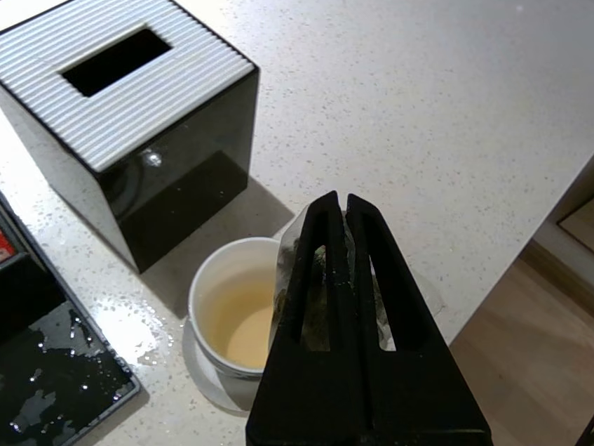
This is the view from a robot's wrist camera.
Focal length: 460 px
how far away is pixel <566, 409> from the camera in this shot
Round it.
Answer: It's 116 cm away.
Which of these is closer to the viewer: pixel <591, 348> or pixel <31, 240>?
Answer: Pixel <31, 240> is nearer.
Report the depth value at pixel <62, 40>. Round it.
Answer: Pixel <62, 40> sits about 30 cm away.
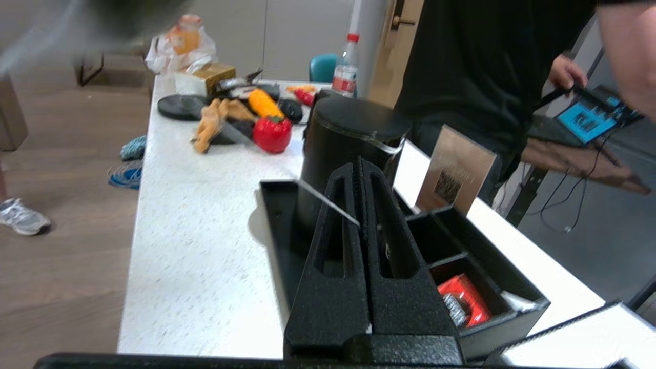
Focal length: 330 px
how far away is pixel <580, 353> from the camera in this shot
Round it.
Answer: It's 20 cm away.
Which of these is closer to the viewer: pixel <144, 266> or pixel <20, 215>?
Answer: Pixel <144, 266> is nearer.
Report the depth value at pixel <394, 150>. Round it.
Answer: Pixel <394, 150> sits about 36 cm away.
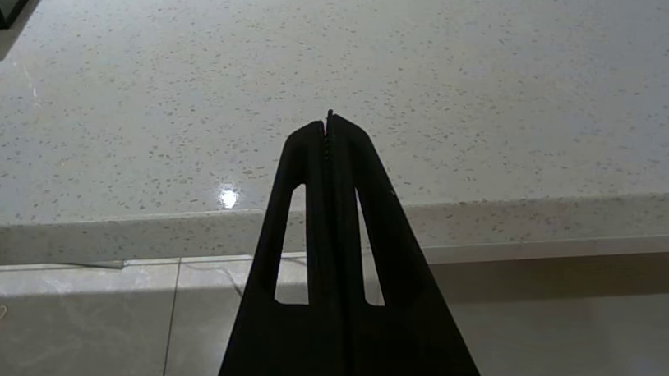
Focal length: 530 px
how far away is pixel <489, 84> from the camera in this shot
Round it.
Answer: It's 35 cm away.
Which of these is closer to the viewer: pixel <108, 181> or pixel <215, 21>?
Answer: Pixel <108, 181> is nearer.
Report the depth value at pixel <224, 154>. Round it.
Answer: Pixel <224, 154> sits about 31 cm away.
